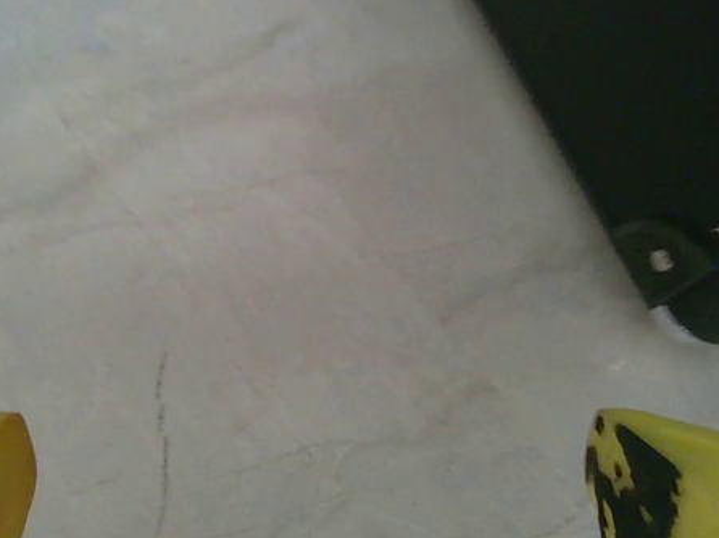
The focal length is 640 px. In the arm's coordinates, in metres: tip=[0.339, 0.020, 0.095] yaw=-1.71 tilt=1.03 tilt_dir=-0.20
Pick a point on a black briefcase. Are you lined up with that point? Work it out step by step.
Black briefcase: at (629, 28)
Where the gripper would land if lowered straight down: (277, 513)
Error right in the image ≈ 0.091 m
Error up in the image ≈ 0.113 m
Image right, in the arm's axes = (cos(yaw), sin(yaw)) = (cos(-1.71), sin(-1.71)) = (-0.139, -0.990)
Image up, in the arm's axes = (-sin(yaw), cos(yaw)) = (0.990, -0.139)
Move = error right × image right + error up × image up = 0.091 × (-0.139, -0.990) + 0.113 × (0.990, -0.139) = (0.099, -0.106) m
Goal = tip + move = (0.339, 0.020) + (0.099, -0.106) = (0.438, -0.086) m
Distance to move = √(0.099² + (-0.106)²) = 0.145 m
Lined up (within 0.02 m)? 0.145 ≥ 0.02, so no
